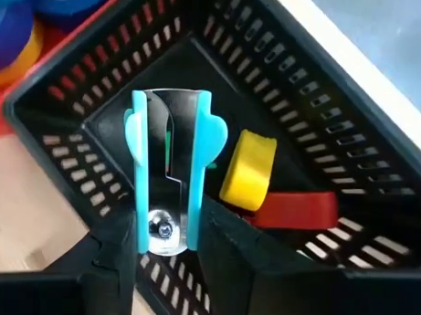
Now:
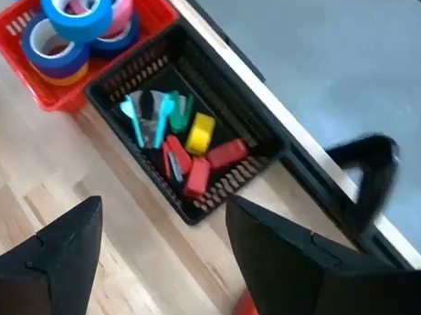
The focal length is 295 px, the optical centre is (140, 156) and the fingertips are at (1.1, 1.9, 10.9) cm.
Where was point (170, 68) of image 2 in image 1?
[186, 42]
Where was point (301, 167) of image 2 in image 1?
out of view
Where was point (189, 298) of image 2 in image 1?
out of view
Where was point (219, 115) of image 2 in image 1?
[286, 135]
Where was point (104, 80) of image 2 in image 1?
[47, 82]
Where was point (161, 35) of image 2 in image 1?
out of view
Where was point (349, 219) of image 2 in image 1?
out of view
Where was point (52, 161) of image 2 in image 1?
out of view
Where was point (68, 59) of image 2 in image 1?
out of view
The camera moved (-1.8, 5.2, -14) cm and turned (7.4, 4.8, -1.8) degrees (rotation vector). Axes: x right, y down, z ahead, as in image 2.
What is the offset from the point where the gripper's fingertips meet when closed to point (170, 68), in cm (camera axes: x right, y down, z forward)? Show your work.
In image 1: (186, 42)
Lens distortion: small
Without the rotation = (186, 42) rotated by (-7.4, -4.8, 1.8) degrees = (162, 86)
Disparity in y = 86 - 68 = 18 px
Pixels from centre = 86 - 156 = -70 px
Depth = (focal length * move down - pixels from centre * move ahead) / disparity = (295 * 5.2 - (-70) * (-14)) / 18 = (1534 - 980) / 18 = 554 / 18 = 30.8 cm
Right of the camera = (x - centre x) * depth / focal length = (170 - 140) * 30.8 / 295 = 3.1 cm
Down from the camera = (y - centre y) * depth / focal length = (68 - 156) * 30.8 / 295 = -9.2 cm
Offset = (right, down, depth) - fingertips = (3.1, -9.2, 30.8) - (1.1, 1.9, 10.9) = (2.0, -11.1, 19.9) cm
Between the fingers? no
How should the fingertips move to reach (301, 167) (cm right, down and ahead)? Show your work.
In image 1: out of view, so can't triangulate
Depth: about 27.9 cm
Right of the camera = (x - centre x) * depth / focal length = (301 - 140) * 27.9 / 295 = 15.2 cm
Down from the camera = (y - centre y) * depth / focal length = (167 - 156) * 27.9 / 295 = 1.0 cm
Offset = (right, down, depth) - fingertips = (15.2, 1.0, 27.9) - (1.1, 1.9, 10.9) = (14.1, -0.9, 17.0) cm
Between the fingers? no
